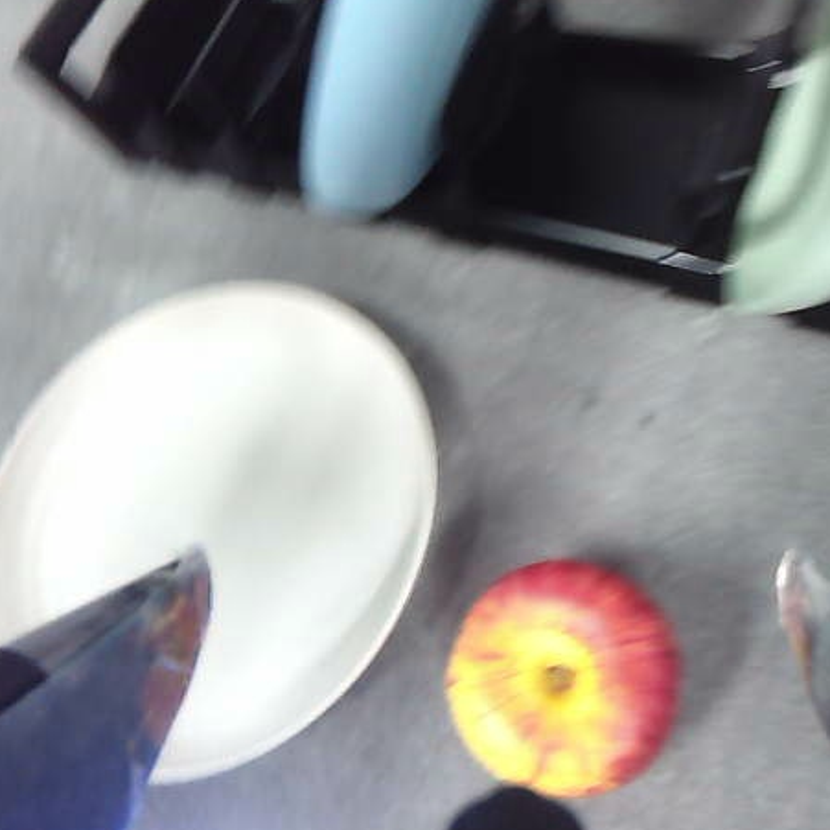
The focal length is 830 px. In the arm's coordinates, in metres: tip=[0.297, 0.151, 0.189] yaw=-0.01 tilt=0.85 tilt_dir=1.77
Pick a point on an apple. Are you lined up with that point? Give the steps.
Apple: pixel (564, 678)
Going straight down, the gripper lands at: (588, 681)
Offset right in the image ~ -0.007 m
Offset up in the image ~ 0.002 m
Image right, in the arm's axes = (cos(yaw), sin(yaw)) = (cos(-0.01), sin(-0.01)) = (1.000, -0.010)
Image up, in the arm's axes = (-sin(yaw), cos(yaw)) = (0.010, 1.000)
Move = offset right * image right + offset up * image up = -0.007 * (1.000, -0.010) + 0.002 * (0.010, 1.000) = (-0.007, 0.002) m
New position = tip + move = (0.297, 0.151) + (-0.007, 0.002) = (0.290, 0.153) m
Distance to move = sqrt((-0.007)**2 + 0.002**2) = 0.007 m
Lined up (within 0.02 m)? 0.007 < 0.02, so yes
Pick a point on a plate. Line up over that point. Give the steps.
Plate: pixel (210, 507)
Going straight down, the gripper lands at: (588, 681)
Offset right in the image ~ -0.164 m
Offset up in the image ~ 0.082 m
Image right, in the arm's axes = (cos(yaw), sin(yaw)) = (cos(-0.01), sin(-0.01)) = (1.000, -0.010)
Image up, in the arm's axes = (-sin(yaw), cos(yaw)) = (0.010, 1.000)
Move = offset right * image right + offset up * image up = -0.164 * (1.000, -0.010) + 0.082 * (0.010, 1.000) = (-0.163, 0.084) m
New position = tip + move = (0.297, 0.151) + (-0.163, 0.084) = (0.134, 0.235) m
Distance to move = sqrt((-0.163)**2 + 0.084**2) = 0.183 m
Lined up before the move (within 0.02 m)? 0.183 >= 0.02, so no
